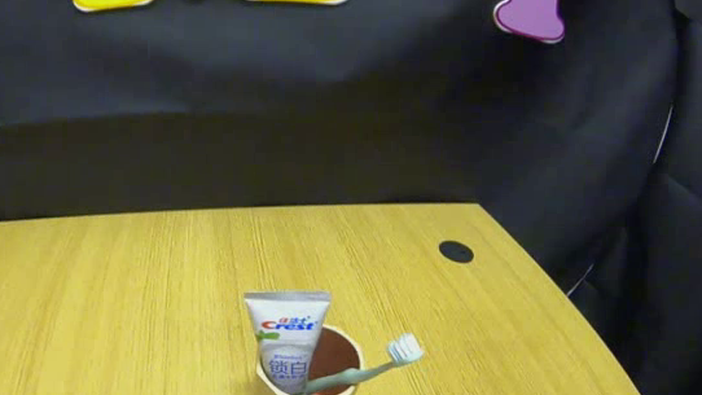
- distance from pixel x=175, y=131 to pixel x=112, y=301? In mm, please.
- 233 millimeters.
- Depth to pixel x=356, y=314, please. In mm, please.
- 410 millimeters.
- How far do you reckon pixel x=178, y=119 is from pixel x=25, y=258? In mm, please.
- 277 millimeters.
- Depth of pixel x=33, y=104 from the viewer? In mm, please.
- 402 millimeters.
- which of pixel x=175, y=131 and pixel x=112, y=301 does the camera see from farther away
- Pixel x=175, y=131.
